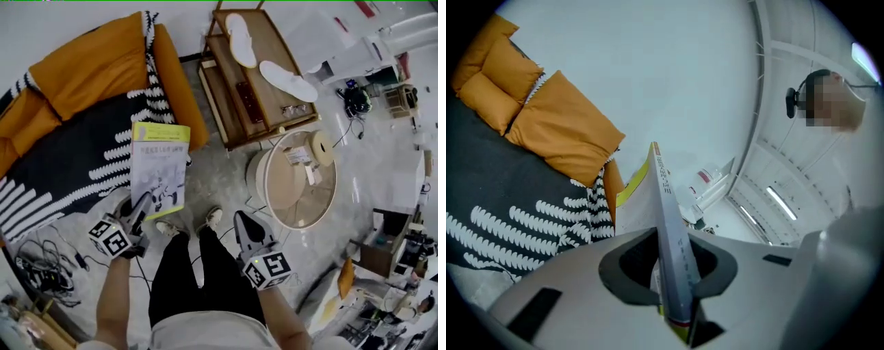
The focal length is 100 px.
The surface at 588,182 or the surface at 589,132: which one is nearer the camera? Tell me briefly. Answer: The surface at 589,132 is nearer the lens.
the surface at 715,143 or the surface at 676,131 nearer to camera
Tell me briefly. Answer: The surface at 676,131.
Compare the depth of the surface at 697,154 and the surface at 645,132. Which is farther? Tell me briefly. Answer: The farther one is the surface at 697,154.
